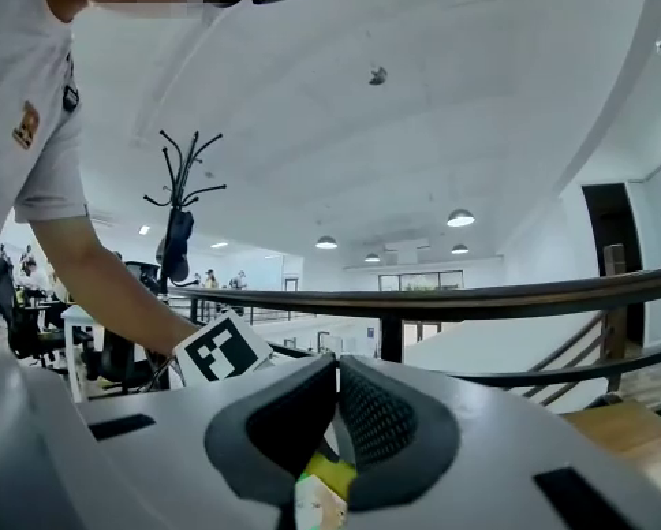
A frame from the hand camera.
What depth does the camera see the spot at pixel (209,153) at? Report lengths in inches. 142.5 inches.
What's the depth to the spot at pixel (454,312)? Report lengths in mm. 489 millimeters.
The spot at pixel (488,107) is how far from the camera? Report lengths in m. 2.301 meters.
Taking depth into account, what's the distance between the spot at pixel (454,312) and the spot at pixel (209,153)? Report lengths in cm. 487.9 centimeters.
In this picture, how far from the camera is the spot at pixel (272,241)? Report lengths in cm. 695.1 centimeters.
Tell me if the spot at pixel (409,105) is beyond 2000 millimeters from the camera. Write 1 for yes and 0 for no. 1
